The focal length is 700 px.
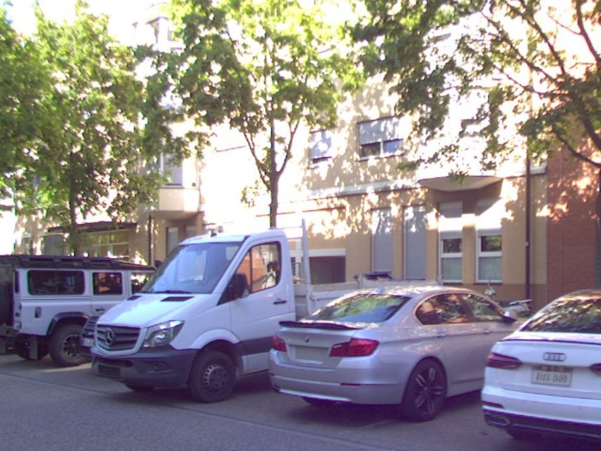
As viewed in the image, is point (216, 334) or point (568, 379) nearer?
point (568, 379)

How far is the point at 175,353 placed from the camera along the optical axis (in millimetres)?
8918

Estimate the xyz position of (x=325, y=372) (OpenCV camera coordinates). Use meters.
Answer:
(0.28, 1.53, 7.46)

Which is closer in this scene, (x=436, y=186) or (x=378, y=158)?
(x=436, y=186)

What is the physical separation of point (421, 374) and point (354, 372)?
3.01ft

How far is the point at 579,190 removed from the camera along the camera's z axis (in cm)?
1808

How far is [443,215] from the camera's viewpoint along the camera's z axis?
70.1 ft

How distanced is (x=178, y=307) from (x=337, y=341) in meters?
2.64

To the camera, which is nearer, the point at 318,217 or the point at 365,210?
the point at 365,210

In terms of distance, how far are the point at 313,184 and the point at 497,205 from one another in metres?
7.63

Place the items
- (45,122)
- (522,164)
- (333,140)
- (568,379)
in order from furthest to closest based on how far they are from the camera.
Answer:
1. (333,140)
2. (45,122)
3. (522,164)
4. (568,379)

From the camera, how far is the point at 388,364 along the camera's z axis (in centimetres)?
731

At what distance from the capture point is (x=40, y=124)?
863 inches

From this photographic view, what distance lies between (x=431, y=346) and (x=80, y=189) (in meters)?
21.8

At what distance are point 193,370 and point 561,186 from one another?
12894 millimetres

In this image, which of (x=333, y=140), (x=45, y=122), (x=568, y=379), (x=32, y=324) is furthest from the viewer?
(x=333, y=140)

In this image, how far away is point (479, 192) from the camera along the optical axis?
20.3m

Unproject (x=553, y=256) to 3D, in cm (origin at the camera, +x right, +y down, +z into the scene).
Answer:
(684, 80, 1847)

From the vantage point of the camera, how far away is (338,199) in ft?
80.6

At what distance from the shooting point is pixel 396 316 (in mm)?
7778

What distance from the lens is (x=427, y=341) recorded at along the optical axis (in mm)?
7832

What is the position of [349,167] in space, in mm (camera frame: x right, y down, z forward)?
(1723, -1911, 24291)

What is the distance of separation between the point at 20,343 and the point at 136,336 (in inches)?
229
